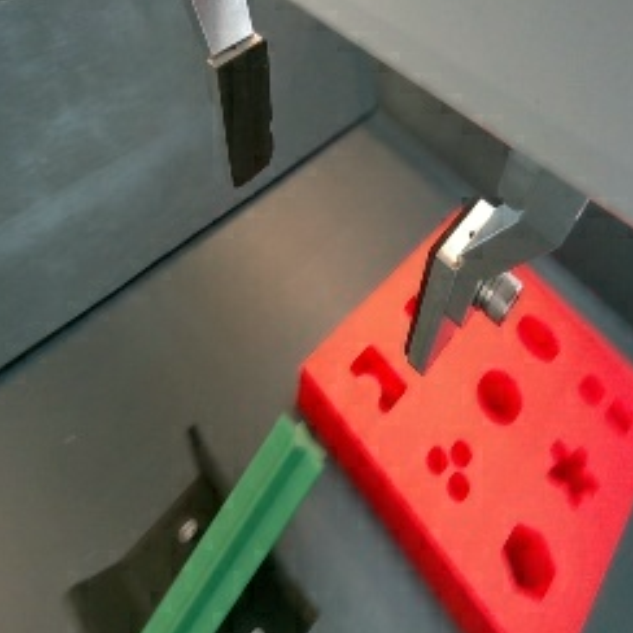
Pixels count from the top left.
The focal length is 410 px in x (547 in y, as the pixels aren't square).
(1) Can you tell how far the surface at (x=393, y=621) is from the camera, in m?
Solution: It's roughly 0.296 meters from the lens.
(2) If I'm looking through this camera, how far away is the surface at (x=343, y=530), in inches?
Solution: 12.6 inches, roughly.
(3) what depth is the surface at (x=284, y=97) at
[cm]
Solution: Its depth is about 48.7 centimeters.
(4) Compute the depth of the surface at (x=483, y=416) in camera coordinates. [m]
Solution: Roughly 0.324 meters.
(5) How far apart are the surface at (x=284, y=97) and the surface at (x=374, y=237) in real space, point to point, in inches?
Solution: The distance is about 6.7 inches.
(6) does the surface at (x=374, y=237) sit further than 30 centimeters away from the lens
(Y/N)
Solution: Y
